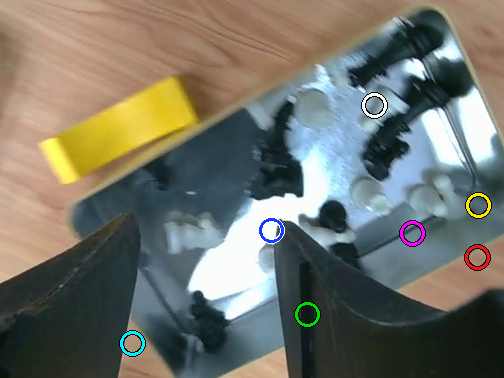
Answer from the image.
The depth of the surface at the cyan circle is 27.3 cm.
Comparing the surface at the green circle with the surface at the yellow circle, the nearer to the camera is the surface at the green circle.
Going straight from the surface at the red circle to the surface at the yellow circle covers 5.0 cm.
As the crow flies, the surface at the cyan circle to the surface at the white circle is 19.7 cm.
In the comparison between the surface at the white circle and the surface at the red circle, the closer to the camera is the surface at the white circle.
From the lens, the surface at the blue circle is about 25.4 cm away.
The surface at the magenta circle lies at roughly 25.3 cm from the camera.
